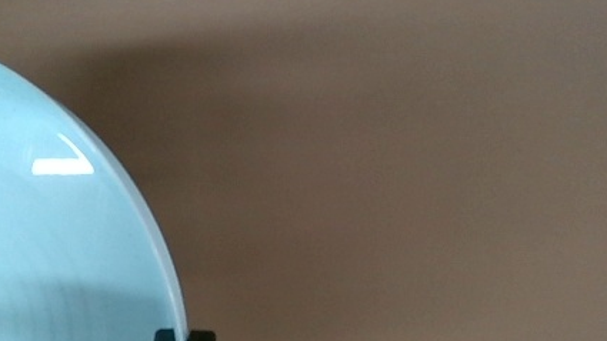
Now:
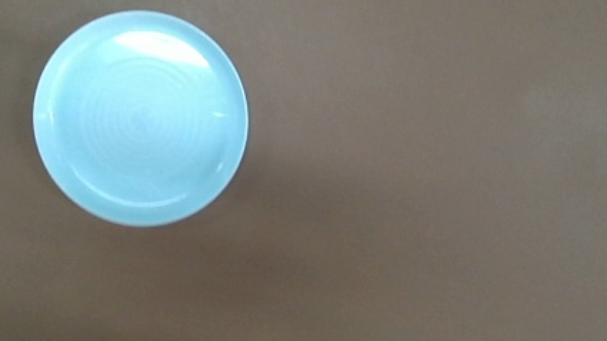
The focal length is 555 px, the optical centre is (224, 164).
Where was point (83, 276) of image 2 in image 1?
[213, 196]
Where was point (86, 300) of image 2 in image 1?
[224, 218]
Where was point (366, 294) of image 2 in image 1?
[510, 117]
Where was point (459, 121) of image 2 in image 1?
out of view
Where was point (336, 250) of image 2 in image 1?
[467, 82]
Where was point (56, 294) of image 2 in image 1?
[192, 223]
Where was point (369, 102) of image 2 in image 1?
out of view
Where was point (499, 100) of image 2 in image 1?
out of view
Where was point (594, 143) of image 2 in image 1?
out of view
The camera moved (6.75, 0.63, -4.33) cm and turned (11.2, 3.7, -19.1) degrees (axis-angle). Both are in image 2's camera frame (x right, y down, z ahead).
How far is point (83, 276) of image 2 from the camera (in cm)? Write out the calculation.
Same point in image 1: (213, 196)
Lens distortion: small
Corrected for the turn = (213, 196) rotated by (-11.2, -3.7, 19.1) degrees = (148, 294)
Parallax in x = 148 − 83 = 65 px
Pixels from centre = 148 − 224 = -76 px
Depth = (focal length × move right − pixels from centre × move ahead) / parallax = (555 × 6.75 − (-76) × (-4.33)) / 65 = (3746.25 − 329.08) / 65 = 3417.17 / 65 = 52.6 cm
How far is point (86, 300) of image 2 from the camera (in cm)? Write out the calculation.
Same point in image 1: (224, 218)
Lens distortion: small
Corrected for the turn = (224, 218) rotated by (-11.2, -3.7, 19.1) degrees = (151, 320)
Parallax in x = 151 − 86 = 65 px
Pixels from centre = 151 − 224 = -73 px
Depth = (focal length × move right − pixels from centre × move ahead) / parallax = (555 × 6.75 − (-73) × (-4.33)) / 65 = (3746.25 − 316.09) / 65 = 3430.16 / 65 = 52.8 cm
